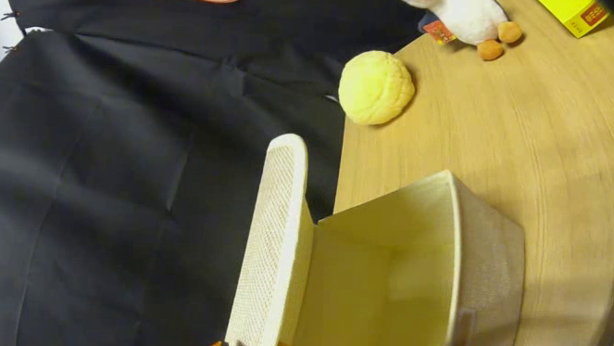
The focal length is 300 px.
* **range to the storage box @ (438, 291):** 35 cm
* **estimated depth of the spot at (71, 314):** 60 cm
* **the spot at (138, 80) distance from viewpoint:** 91 cm
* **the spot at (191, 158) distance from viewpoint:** 92 cm
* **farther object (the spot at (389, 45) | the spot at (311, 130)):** The spot at (311, 130)
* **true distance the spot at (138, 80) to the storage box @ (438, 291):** 110 cm
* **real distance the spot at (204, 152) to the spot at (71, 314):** 74 cm
